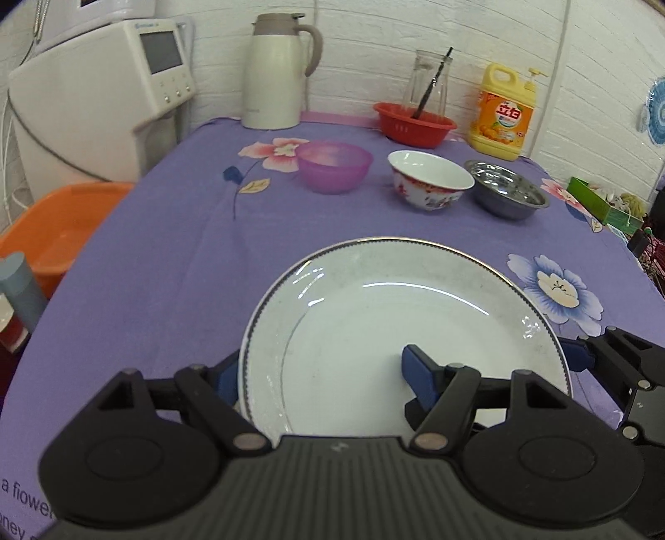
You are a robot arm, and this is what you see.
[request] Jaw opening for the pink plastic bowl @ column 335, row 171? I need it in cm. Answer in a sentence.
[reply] A gripper closing on the pink plastic bowl @ column 335, row 171 needs an opening of about 8.4 centimetres.
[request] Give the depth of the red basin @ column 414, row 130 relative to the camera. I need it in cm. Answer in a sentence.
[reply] Seen from the camera, the red basin @ column 414, row 130 lies at a depth of 54.1 centimetres.
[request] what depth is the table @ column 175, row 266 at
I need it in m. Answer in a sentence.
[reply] Seen from the camera, the table @ column 175, row 266 lies at a depth of 0.244 metres.
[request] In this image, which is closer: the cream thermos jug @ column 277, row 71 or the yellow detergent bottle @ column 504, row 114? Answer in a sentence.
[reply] Measured from the camera, the closer of the cream thermos jug @ column 277, row 71 and the yellow detergent bottle @ column 504, row 114 is the cream thermos jug.
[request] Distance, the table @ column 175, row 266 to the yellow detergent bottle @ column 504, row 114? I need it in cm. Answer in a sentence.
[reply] Measured in 3D, the distance from the table @ column 175, row 266 to the yellow detergent bottle @ column 504, row 114 is 71.8 centimetres.
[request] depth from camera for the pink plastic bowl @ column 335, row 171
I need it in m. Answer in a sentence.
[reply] The camera sees the pink plastic bowl @ column 335, row 171 at a depth of 0.337 metres.
